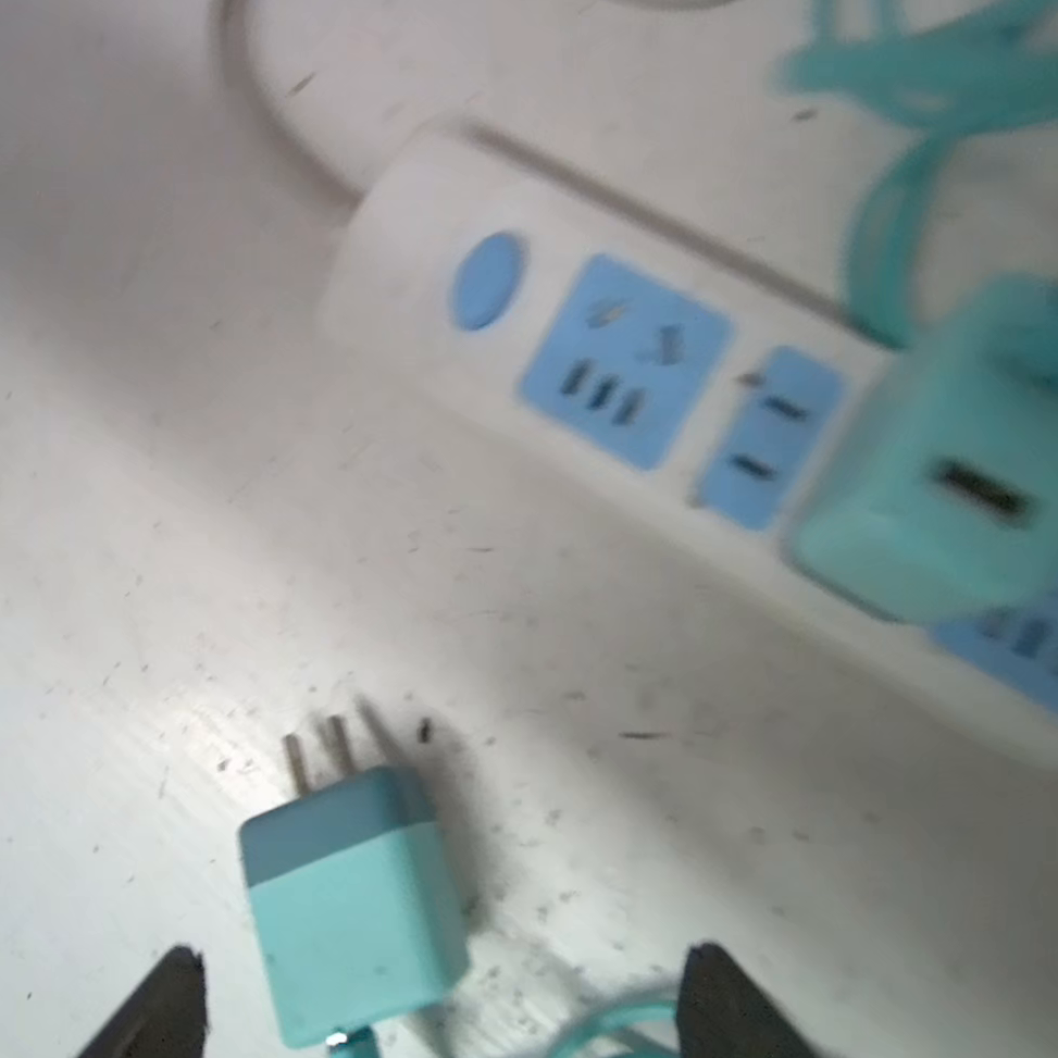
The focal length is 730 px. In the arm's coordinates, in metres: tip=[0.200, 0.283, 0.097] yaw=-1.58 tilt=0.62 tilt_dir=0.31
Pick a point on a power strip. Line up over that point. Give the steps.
Power strip: at (607, 340)
Going straight down, the gripper lands at: (517, 826)
Gap right in the picture ≈ 0.024 m
Gap up in the picture ≈ 0.100 m
Picture right, in the arm's axes = (cos(yaw), sin(yaw)) = (cos(-1.58), sin(-1.58)) = (-0.009, -1.000)
Picture up, in the arm's axes = (-sin(yaw), cos(yaw)) = (1.000, -0.009)
Move = gap right × picture right + gap up × picture up = 0.024 × (-0.009, -1.000) + 0.100 × (1.000, -0.009) = (0.100, -0.025) m
New position = tip + move = (0.200, 0.283) + (0.100, -0.025) = (0.300, 0.258) m
Length of the move = √(0.100² + (-0.025)²) = 0.103 m
Already lined up (within 0.02 m)? 0.103 ≥ 0.02, so no
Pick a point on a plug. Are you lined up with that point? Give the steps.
Plug: at (962, 481)
Going straight down, the gripper lands at: (517, 826)
Gap right in the picture ≈ 0.069 m
Gap up in the picture ≈ 0.061 m
Picture right, in the arm's axes = (cos(yaw), sin(yaw)) = (cos(-1.58), sin(-1.58)) = (-0.009, -1.000)
Picture up, in the arm's axes = (-sin(yaw), cos(yaw)) = (1.000, -0.009)
Move = gap right × picture right + gap up × picture up = 0.069 × (-0.009, -1.000) + 0.061 × (1.000, -0.009) = (0.060, -0.070) m
New position = tip + move = (0.200, 0.283) + (0.060, -0.070) = (0.260, 0.213) m
Length of the move = √(0.060² + (-0.070)²) = 0.092 m
Lined up (within 0.02 m)? 0.092 ≥ 0.02, so no
